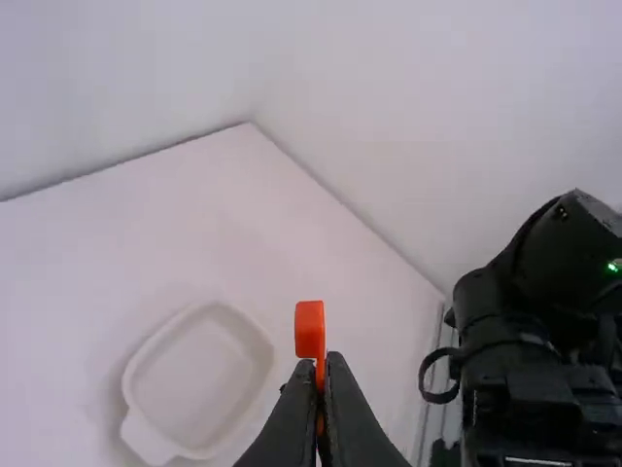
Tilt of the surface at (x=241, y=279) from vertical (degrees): 90
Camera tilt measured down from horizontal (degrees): 33
